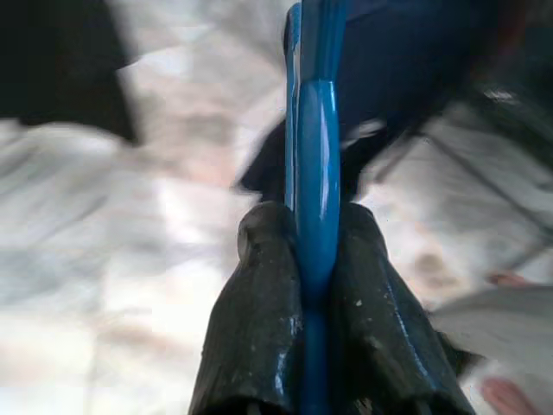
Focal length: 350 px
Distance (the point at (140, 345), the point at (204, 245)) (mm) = 256
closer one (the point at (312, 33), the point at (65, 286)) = point at (312, 33)
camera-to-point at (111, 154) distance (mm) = 894
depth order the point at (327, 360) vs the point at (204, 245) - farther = point at (204, 245)
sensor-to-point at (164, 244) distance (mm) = 830
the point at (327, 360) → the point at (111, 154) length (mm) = 951
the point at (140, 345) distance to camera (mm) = 746
